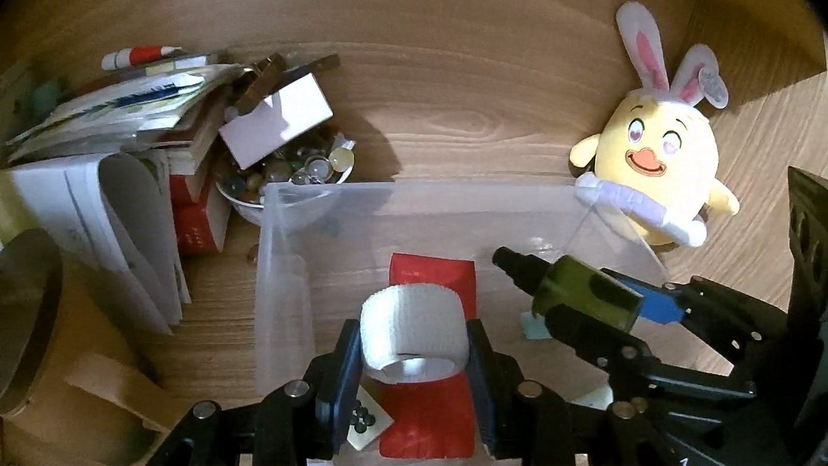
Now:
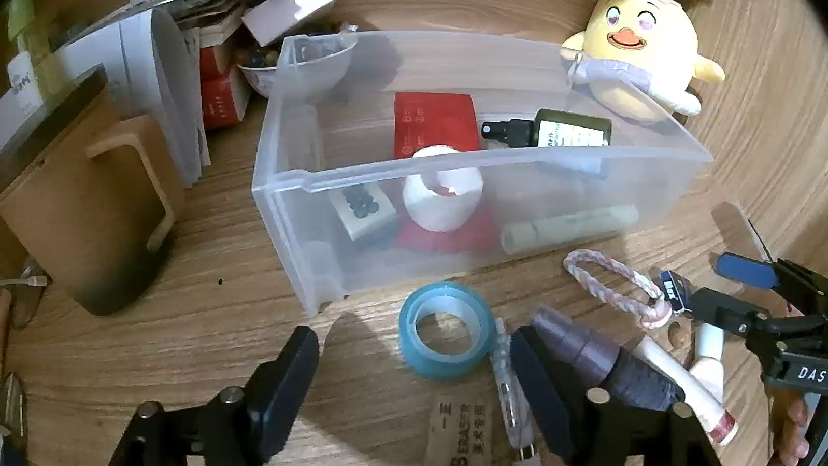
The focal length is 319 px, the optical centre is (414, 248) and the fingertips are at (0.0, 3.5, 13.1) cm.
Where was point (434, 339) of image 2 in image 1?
out of view
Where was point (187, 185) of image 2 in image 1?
[167, 332]
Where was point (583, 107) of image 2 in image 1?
[585, 230]
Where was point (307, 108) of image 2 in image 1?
[294, 259]
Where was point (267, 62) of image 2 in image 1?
[248, 190]
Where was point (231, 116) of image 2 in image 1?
[210, 247]
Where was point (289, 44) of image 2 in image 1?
[273, 194]
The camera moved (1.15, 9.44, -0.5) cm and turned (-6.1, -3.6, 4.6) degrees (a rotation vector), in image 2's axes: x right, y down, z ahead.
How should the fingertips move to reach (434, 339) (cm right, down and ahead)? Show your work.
In image 1: out of view, so can't triangulate
Depth by eye ≈ 13.7 cm
Right of the camera = (x - centre x) * depth / focal length = (434 - 414) * 13.7 / 319 = 0.9 cm
Down from the camera = (y - centre y) * depth / focal length = (339 - 248) * 13.7 / 319 = 3.9 cm
Offset = (right, down, depth) - fingertips = (0.9, 3.9, 13.7) - (0.0, 3.5, 13.1) = (0.9, 0.4, 0.6) cm
Is that point where the fingertips would close? yes
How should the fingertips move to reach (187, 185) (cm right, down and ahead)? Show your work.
In image 1: (167, 332)
Lens distortion: too large to triangulate
Depth by eye ≈ 17.8 cm
Right of the camera ≈ -15.8 cm
Down from the camera ≈ -4.4 cm
Offset = (right, down, depth) - fingertips = (-15.8, -4.4, 17.8) - (0.0, 3.5, 13.1) = (-15.8, -7.9, 4.7) cm
Is that point where the fingertips would close? no
